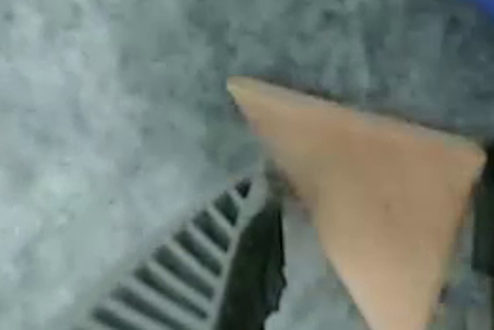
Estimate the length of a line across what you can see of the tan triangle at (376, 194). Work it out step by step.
Real size: about 2.5 cm
Edges: (316, 230), (471, 139)
Size in the image = sqrt((471 - 316)^2 + (230 - 139)^2) = 180 px
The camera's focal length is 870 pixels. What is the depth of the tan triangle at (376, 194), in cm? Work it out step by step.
Distance from the camera = focal length * real size / size in the image = 870 * 2.5 / 180 = 12.1 cm
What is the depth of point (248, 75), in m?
0.120
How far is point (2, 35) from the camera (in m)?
0.116
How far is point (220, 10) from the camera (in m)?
0.116
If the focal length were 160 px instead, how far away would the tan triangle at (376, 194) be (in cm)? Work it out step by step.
Distance from the camera = focal length * real size / size in the image = 160 * 2.5 / 180 = 2.2 cm
